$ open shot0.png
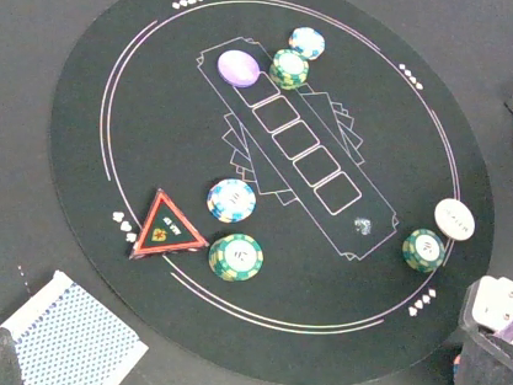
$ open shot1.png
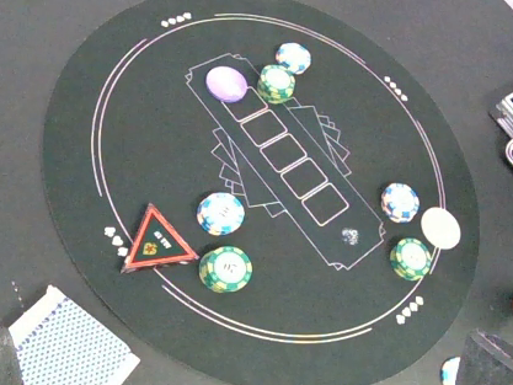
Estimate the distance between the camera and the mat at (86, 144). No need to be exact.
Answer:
The depth is 46 centimetres.
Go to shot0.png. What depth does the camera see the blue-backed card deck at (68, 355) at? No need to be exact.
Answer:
The depth is 33 centimetres.
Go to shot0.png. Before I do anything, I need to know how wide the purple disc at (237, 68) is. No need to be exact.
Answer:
About 5 centimetres, judging by the image.
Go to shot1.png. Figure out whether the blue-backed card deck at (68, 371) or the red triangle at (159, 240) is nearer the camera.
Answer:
Should be the blue-backed card deck.
